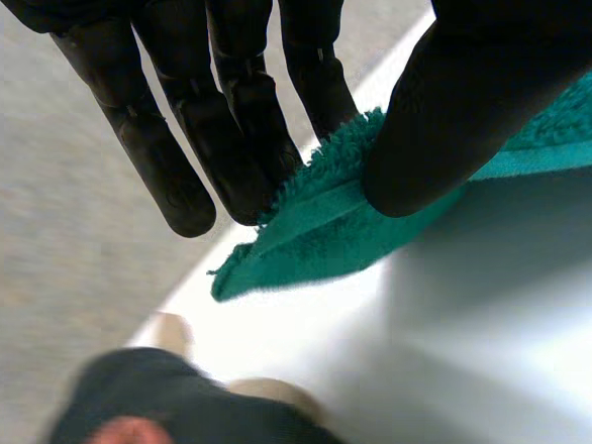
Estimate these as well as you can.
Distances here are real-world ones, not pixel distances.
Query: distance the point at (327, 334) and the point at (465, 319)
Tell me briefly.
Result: About 0.091 metres.
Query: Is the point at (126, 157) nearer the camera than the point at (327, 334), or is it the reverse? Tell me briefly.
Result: Closer: the point at (327, 334)
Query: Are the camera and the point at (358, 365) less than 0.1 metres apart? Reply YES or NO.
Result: NO
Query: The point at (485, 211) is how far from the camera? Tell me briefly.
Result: About 0.245 metres.
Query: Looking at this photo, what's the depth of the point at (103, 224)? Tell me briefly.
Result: Approximately 0.503 metres.
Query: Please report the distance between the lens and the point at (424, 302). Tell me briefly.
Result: Approximately 0.224 metres.
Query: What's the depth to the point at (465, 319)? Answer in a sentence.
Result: It's roughly 0.198 metres from the lens.
